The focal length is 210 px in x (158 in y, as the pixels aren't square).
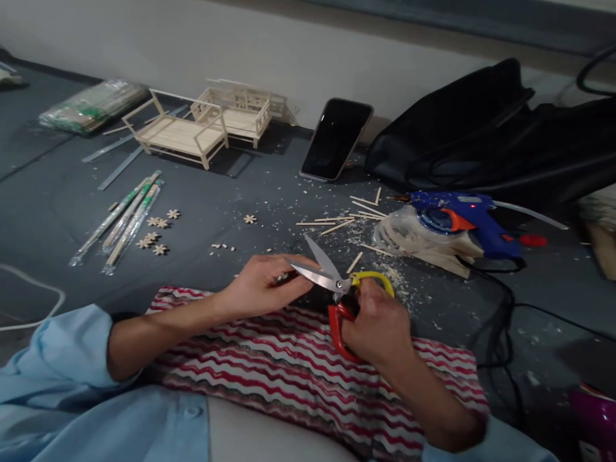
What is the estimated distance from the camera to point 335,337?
0.241 meters

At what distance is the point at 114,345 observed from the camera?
0.191m

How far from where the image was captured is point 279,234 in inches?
13.86

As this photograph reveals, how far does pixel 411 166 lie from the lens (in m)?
0.393

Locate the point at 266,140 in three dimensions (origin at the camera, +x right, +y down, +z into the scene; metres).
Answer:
(-0.095, -0.266, 0.457)

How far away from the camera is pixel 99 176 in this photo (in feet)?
1.117

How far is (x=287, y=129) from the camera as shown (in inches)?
19.08

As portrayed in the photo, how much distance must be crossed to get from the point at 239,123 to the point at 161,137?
154 mm

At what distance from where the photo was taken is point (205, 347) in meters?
0.250

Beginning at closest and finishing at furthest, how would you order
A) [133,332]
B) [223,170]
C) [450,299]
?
[133,332] → [450,299] → [223,170]

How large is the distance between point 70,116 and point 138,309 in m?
0.501

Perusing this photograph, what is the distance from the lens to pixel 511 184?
1.193 ft

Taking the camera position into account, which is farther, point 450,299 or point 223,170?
point 223,170

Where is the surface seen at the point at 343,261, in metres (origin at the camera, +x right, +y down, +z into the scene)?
(0.054, 0.065, 0.350)

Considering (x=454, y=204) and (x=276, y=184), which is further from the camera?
(x=276, y=184)

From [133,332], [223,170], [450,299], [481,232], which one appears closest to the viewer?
[133,332]

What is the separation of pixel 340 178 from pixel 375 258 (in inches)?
8.56

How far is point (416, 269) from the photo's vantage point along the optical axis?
1.222ft

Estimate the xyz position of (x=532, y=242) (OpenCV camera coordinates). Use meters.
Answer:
(0.402, 0.028, 0.447)

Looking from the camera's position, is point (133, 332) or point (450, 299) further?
point (450, 299)

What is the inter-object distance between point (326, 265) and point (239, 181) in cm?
27.7

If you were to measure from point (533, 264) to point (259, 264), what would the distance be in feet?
1.627

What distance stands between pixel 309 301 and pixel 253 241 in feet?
0.482
